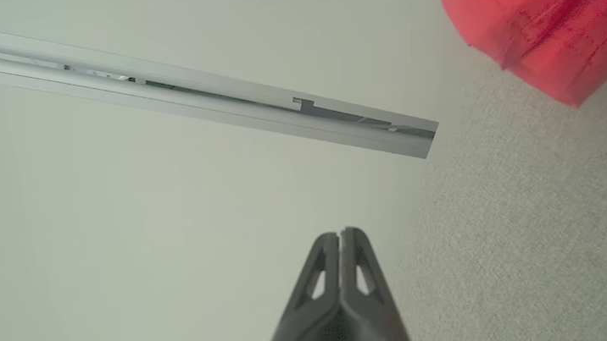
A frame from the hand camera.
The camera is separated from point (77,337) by 34 inches.
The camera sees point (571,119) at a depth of 8 inches.
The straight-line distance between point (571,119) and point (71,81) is 28 inches.
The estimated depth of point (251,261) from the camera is 31 inches.
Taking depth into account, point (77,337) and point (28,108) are 18 inches apart.
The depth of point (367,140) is 28 inches.
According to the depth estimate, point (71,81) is 27 inches from the camera.
